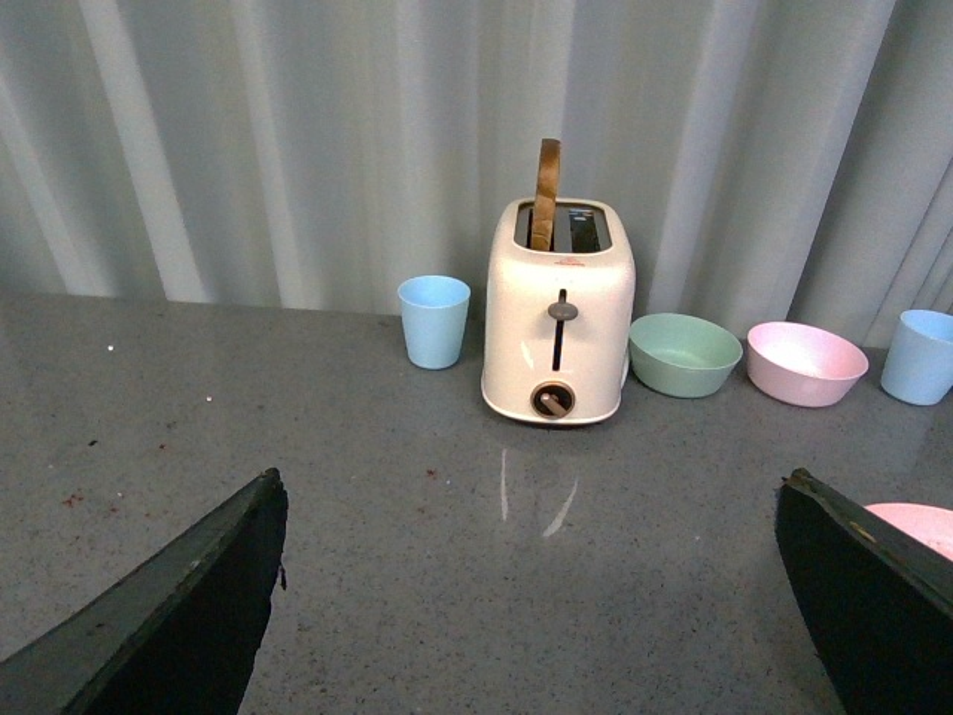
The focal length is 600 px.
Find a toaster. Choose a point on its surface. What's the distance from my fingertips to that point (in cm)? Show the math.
Where the fingertips would meet: pixel (528, 491), depth ≈ 10.2 cm
Toaster: pixel (557, 301), depth ≈ 49.0 cm
Forward = object depth - fingertip depth = 49.0 - 10.2 = 38.8 cm
Right of the fingertips ≈ 5.8 cm
Down from the fingertips ≈ -7.4 cm
Total distance = √(forward² + right² + down²) = √(38.8² + 5.8² + (-7.4)²) = 39.9 cm
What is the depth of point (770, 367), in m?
0.62
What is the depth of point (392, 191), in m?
0.69
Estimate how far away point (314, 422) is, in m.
0.57
